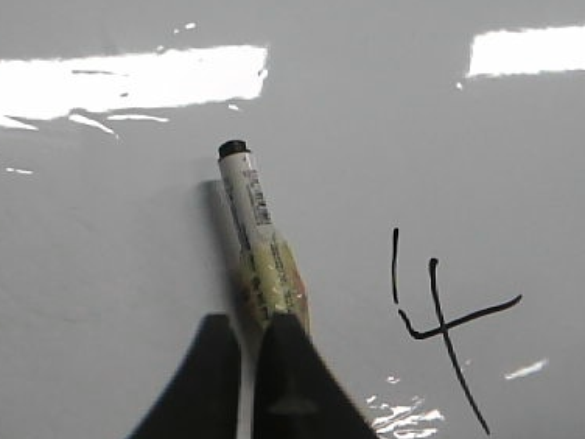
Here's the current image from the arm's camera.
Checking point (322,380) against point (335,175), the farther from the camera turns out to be point (335,175).
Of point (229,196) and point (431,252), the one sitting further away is point (431,252).
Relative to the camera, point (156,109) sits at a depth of 13.9 inches.
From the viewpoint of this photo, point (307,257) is 14.3 inches away.
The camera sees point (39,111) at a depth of 12.8 inches.
